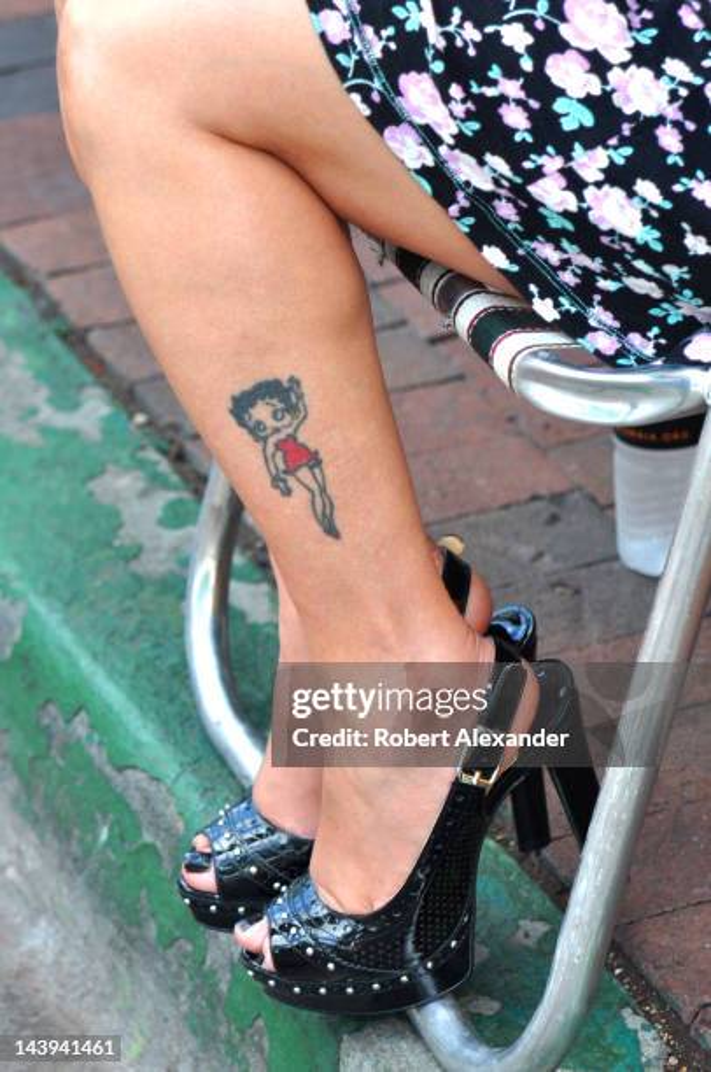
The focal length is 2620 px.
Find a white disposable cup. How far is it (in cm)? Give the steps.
Position in the image: (648, 501)
Edges: (641, 571), (655, 447)
Size in pixels = sqrt((655 - 641)^2 + (571 - 447)^2) = 125 px
Physical size: about 9.9 cm
Depth = focal length * physical size / size in pixels = 2620 * 9.9 / 125 = 207.5 cm
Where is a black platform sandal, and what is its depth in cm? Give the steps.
Position in the image: (275, 848)
Edges: (195, 918), (513, 603)
Size in pixels = sqrt((513 - 195)^2 + (918 - 603)^2) = 448 px
Physical size: about 30.0 cm
Depth = focal length * physical size / size in pixels = 2620 * 30.0 / 448 = 175.4 cm
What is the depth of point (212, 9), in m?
1.52
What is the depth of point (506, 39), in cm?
146.0
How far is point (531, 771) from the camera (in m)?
1.69
